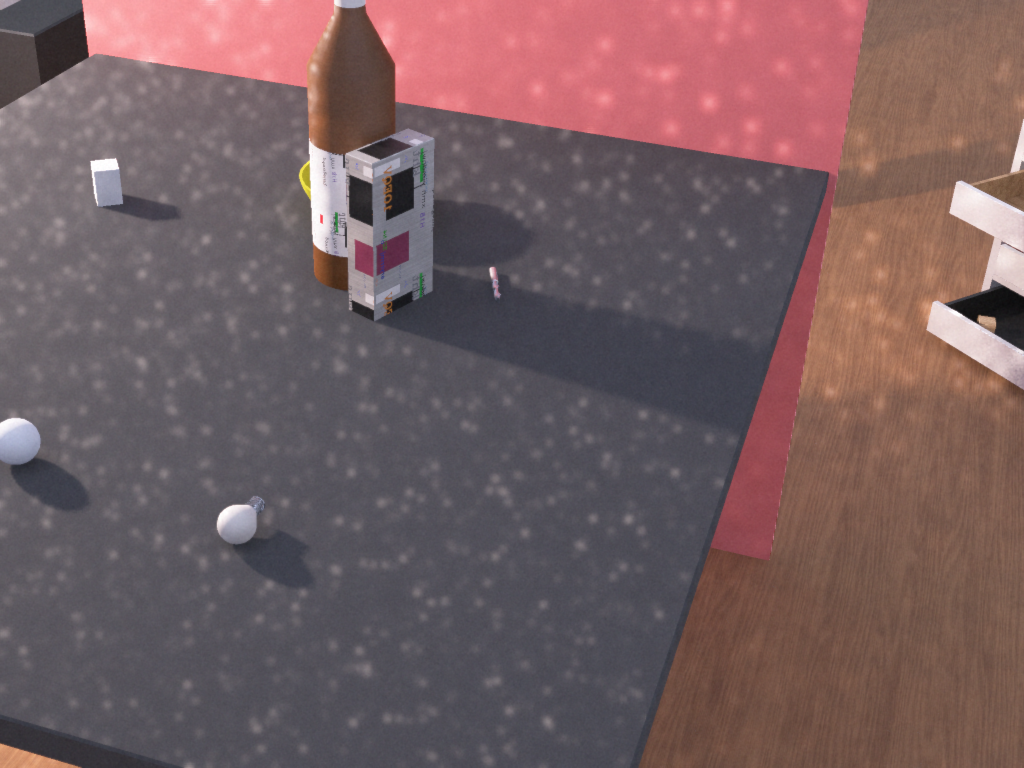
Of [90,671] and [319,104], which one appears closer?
[90,671]

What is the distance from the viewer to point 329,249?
1.501 meters

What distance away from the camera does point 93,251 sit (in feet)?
5.155

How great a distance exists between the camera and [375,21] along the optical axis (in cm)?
192.2

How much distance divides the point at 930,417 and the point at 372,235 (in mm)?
1427

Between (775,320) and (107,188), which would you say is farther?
(107,188)

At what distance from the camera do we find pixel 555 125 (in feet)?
6.292

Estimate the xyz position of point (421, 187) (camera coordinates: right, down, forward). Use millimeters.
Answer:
(-91, -198, 1446)

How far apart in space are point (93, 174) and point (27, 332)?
0.295 m

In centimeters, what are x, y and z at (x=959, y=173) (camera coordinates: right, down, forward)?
(106.7, -50.2, 342.8)

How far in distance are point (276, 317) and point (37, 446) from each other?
1.029ft

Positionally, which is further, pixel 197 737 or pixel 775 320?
pixel 775 320

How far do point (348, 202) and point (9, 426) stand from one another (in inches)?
15.56

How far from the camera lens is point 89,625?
1.073 metres

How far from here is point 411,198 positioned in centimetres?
144.0

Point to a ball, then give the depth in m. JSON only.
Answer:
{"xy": [18, 441], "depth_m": 1.215}

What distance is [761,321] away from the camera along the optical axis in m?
1.501

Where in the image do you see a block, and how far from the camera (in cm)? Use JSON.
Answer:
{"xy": [107, 182], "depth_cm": 165.2}

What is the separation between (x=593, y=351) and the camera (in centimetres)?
143.6
